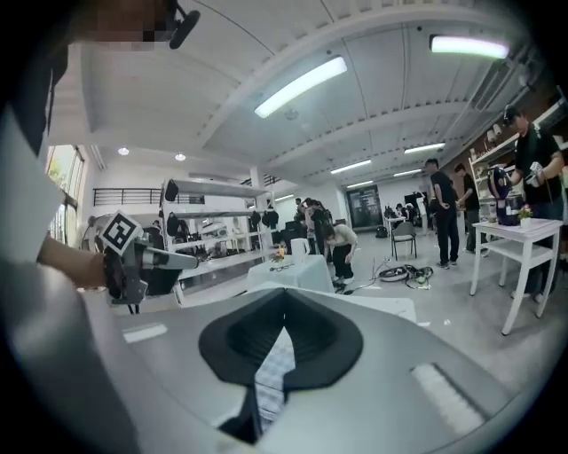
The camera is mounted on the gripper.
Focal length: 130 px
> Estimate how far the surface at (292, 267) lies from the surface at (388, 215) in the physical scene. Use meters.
4.956
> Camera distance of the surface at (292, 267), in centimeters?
124.0
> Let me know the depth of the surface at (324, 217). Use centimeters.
298.4
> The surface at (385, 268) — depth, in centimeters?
211.4
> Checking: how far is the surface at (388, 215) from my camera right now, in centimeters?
437.7
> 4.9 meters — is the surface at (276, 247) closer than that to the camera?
yes
